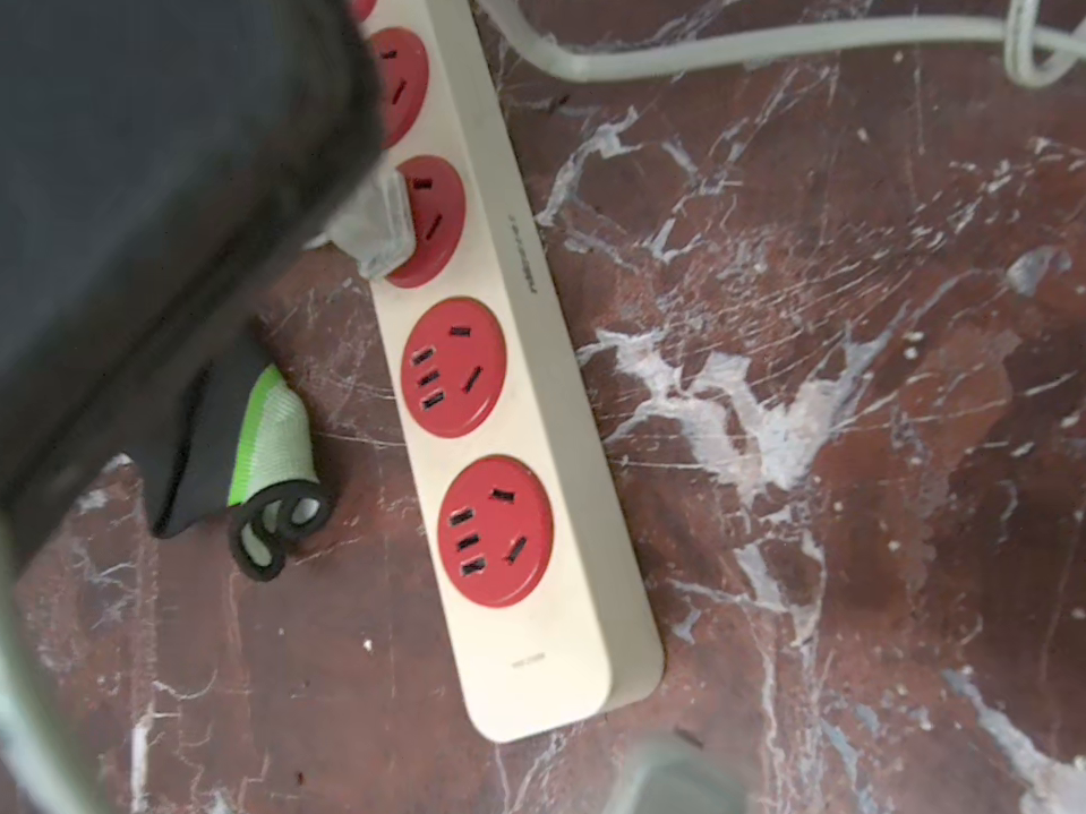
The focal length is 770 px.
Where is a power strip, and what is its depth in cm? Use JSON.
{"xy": [532, 555], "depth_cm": 19.2}
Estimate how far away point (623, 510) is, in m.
0.21
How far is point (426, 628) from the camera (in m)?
0.25
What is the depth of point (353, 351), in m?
0.28
